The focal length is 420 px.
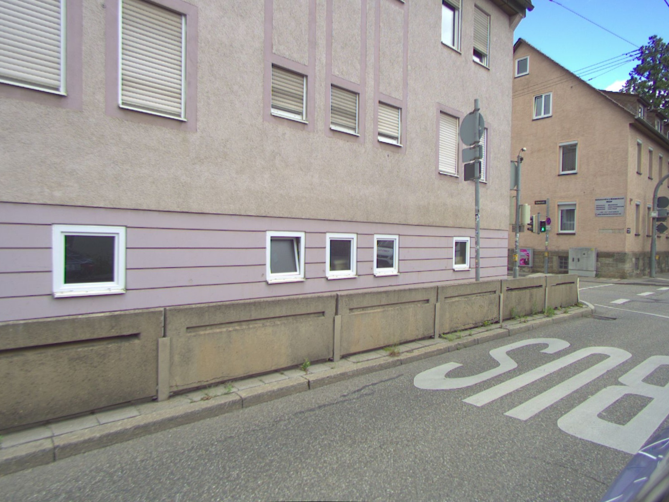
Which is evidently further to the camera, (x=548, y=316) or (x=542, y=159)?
(x=542, y=159)

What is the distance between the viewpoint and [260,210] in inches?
251

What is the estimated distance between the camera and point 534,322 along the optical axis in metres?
8.12

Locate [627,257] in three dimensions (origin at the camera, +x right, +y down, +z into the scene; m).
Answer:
(13.73, 0.27, 20.06)

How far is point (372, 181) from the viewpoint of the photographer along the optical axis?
8003 mm

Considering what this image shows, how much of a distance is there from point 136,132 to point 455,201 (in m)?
7.29

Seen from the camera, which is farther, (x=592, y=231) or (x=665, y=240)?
(x=665, y=240)

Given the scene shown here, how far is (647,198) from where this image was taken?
863 inches

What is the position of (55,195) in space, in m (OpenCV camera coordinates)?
(-3.13, -0.60, 4.54)

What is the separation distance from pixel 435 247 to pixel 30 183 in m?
7.65

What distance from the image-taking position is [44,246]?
4.48 m

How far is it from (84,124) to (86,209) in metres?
0.96

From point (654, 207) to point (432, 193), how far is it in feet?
67.6

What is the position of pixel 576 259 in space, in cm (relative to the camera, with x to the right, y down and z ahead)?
(1207, 42, 2125)

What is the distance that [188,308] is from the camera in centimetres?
560

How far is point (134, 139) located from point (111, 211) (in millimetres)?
904

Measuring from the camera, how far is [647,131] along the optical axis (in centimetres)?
2159

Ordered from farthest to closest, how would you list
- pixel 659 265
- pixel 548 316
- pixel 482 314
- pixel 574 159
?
pixel 659 265 → pixel 574 159 → pixel 548 316 → pixel 482 314

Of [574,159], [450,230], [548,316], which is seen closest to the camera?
[548,316]

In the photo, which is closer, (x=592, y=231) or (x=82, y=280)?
(x=82, y=280)

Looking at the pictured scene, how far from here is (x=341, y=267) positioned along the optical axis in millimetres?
7825

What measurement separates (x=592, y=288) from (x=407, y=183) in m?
10.4

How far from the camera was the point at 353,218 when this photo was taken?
25.5ft
